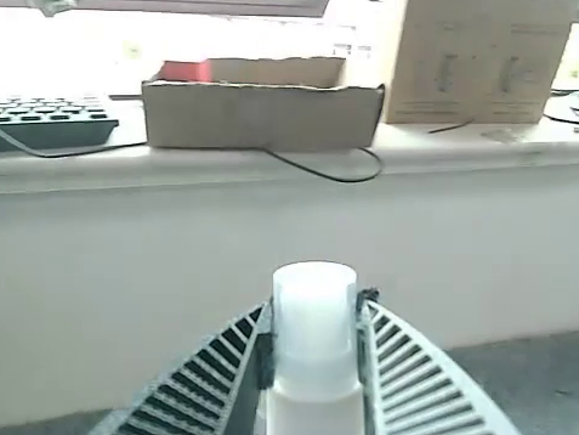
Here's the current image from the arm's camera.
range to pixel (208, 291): 52.6 cm
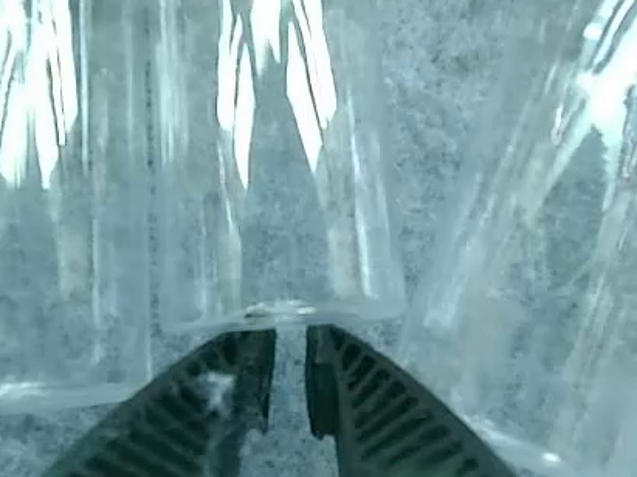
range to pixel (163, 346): 14.1 cm
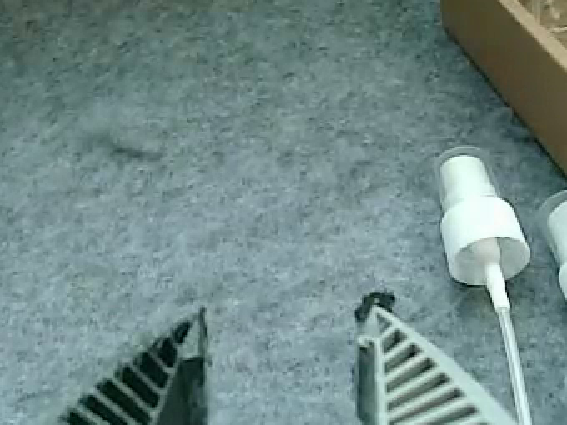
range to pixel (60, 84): 32.6 cm
